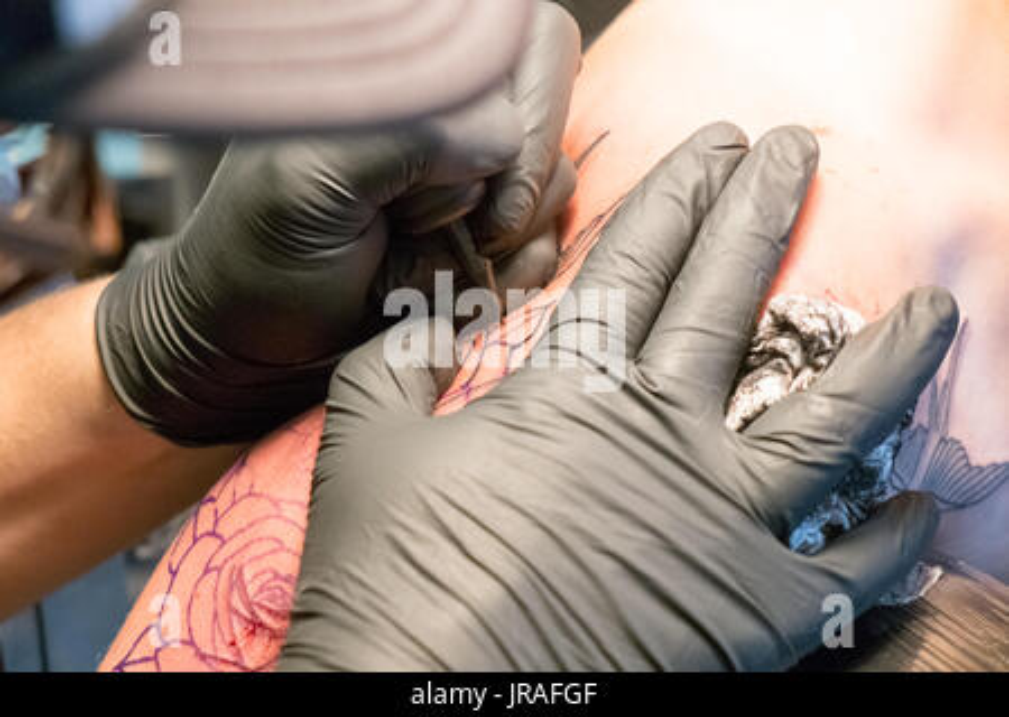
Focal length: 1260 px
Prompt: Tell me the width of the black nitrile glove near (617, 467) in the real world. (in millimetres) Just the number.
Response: 98

